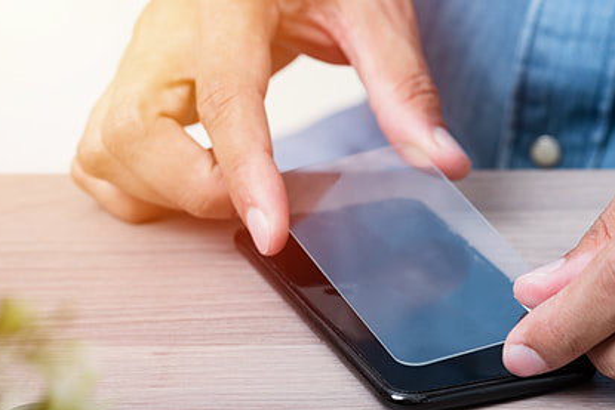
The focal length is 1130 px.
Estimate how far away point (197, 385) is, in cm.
36.1
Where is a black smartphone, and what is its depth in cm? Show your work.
Position in the image: (411, 259)
Opposite edges: (239, 230), (526, 395)
Span in pixels = sqrt((526 - 239)**2 + (395 - 230)**2) = 331 px
Physical span ~ 11.2 cm
Distance from the camera = focal length * physical span / span in pixels = 1130 * 11.2 / 331 = 38.2 cm
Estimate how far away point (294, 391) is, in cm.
35.9
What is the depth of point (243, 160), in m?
0.440
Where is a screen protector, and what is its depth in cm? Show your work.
Position in the image: (408, 255)
Opposite edges: (295, 169), (503, 338)
Span in pixels = sqrt((503 - 295)**2 + (338 - 169)**2) = 268 px
Physical span ~ 9.8 cm
Distance from the camera = focal length * physical span / span in pixels = 1130 * 9.8 / 268 = 41.3 cm
